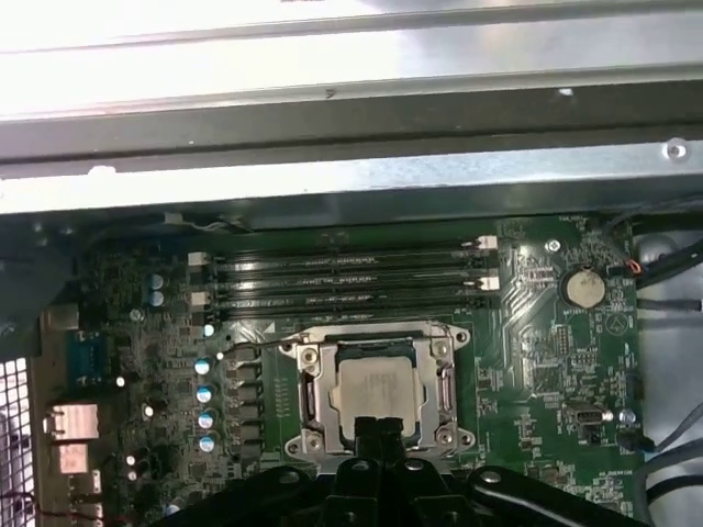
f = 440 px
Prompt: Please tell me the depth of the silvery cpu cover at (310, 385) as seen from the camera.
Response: about 231 mm

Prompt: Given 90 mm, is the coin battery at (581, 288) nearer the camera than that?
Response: no

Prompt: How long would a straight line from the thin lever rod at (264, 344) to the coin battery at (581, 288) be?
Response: about 171 mm

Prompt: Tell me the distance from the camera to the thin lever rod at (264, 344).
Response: about 236 mm

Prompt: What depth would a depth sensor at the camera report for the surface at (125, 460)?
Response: about 232 mm

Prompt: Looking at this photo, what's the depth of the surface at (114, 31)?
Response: about 260 mm

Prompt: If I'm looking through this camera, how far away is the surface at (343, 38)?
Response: about 260 mm

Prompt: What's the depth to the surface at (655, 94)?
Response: about 85 mm

